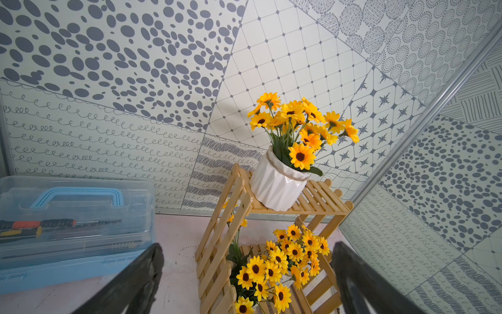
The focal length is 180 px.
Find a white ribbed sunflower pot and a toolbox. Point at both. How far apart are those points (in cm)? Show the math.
White ribbed sunflower pot: at (278, 183), depth ≈ 28.4 cm
Toolbox: at (77, 226), depth ≈ 33.3 cm
Offset across the image ≈ 38.1 cm
Depth offset = 33.3 − 28.4 = 4.9 cm
Distance = √(offset across the image² + depth offset²) = √(38.1² + 4.9²) = 38.4 cm
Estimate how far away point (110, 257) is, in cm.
33.4
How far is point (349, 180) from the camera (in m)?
0.797
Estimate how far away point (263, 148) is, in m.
0.565
